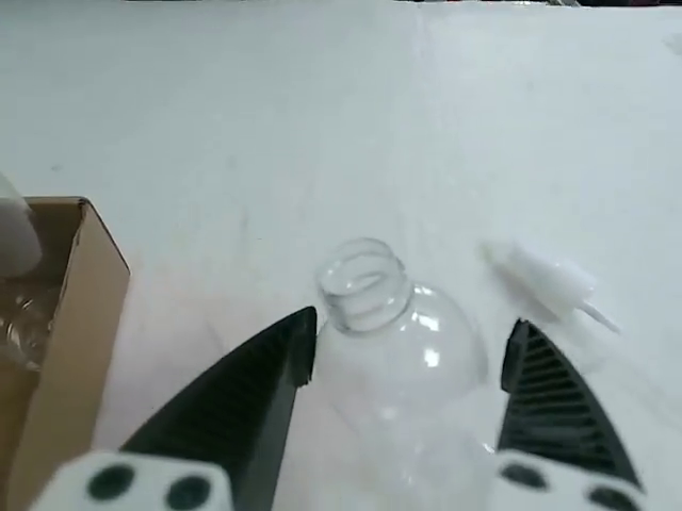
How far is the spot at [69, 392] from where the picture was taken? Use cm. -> 17.4
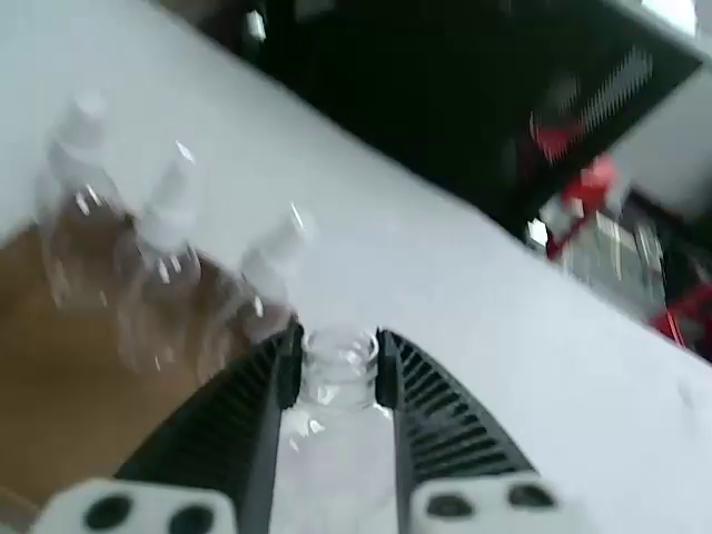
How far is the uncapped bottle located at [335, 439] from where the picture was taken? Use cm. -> 33.8
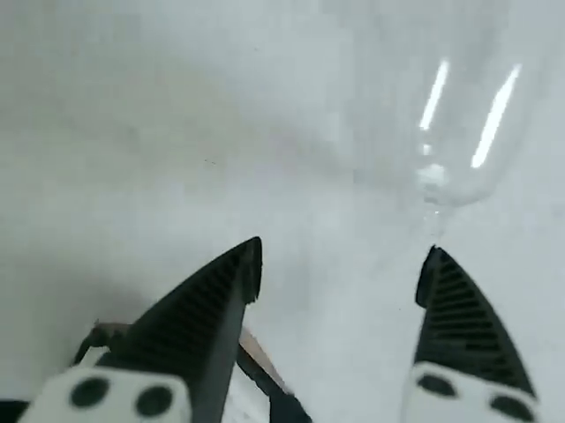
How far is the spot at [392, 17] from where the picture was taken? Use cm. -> 15.0
